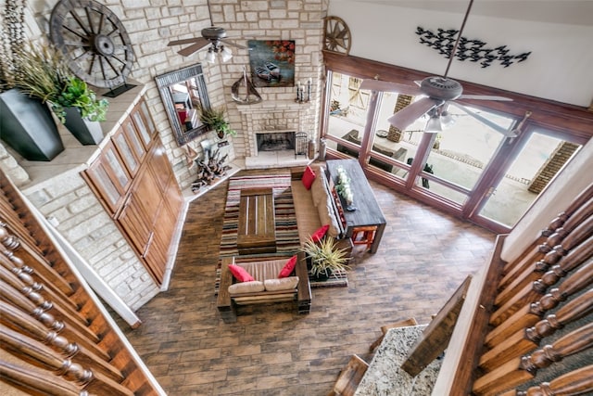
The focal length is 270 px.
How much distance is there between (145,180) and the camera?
12.5 ft

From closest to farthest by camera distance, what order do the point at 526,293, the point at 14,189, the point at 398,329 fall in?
the point at 526,293
the point at 14,189
the point at 398,329

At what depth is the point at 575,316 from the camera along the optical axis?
2.50 feet

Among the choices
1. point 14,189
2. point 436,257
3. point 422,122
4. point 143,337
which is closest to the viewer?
point 14,189

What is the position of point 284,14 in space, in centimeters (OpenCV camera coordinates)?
(-21, -325, 477)

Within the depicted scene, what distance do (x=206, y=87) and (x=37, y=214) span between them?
3687mm

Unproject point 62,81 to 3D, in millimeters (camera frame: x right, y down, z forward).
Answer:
(-2070, -1033, 2381)

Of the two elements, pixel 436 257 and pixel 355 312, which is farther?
pixel 436 257

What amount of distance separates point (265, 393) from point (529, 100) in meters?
4.99

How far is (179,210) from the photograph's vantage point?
16.8 ft

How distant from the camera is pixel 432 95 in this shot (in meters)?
1.73

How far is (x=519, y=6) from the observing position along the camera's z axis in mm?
3225

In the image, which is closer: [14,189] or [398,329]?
[14,189]

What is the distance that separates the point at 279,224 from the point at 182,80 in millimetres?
3055

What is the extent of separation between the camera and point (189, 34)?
4520 mm

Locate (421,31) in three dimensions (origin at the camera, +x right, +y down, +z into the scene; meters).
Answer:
(1.86, -2.49, 4.02)

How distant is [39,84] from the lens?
7.47ft

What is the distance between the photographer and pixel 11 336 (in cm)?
71

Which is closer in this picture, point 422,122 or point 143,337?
point 143,337

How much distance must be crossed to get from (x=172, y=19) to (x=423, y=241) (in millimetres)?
5541

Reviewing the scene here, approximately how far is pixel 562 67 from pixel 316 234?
368 cm

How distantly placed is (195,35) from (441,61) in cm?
402

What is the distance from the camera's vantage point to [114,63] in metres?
3.71
